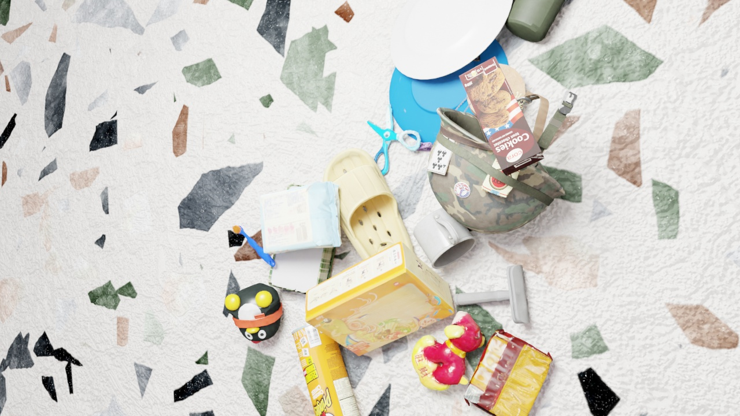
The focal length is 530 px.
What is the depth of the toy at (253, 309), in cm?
100.8
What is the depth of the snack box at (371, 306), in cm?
86.5
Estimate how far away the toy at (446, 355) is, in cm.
84.4
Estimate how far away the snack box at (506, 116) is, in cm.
67.2
